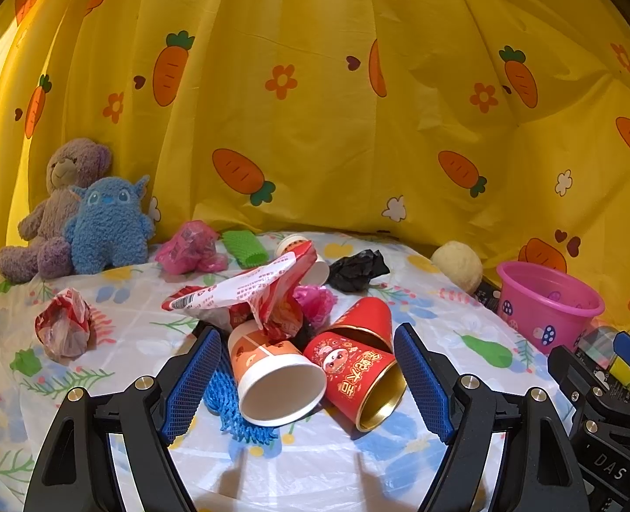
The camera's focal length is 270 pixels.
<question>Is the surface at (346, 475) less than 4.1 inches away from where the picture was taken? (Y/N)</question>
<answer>N</answer>
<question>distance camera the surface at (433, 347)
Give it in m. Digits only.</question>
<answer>0.306</answer>
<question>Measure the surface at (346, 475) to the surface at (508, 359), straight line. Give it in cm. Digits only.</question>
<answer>26.8</answer>
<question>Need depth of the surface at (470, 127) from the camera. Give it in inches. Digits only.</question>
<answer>22.0</answer>
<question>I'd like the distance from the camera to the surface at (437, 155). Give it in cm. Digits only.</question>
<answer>60.9</answer>
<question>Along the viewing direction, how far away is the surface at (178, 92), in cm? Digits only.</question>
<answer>38.5</answer>
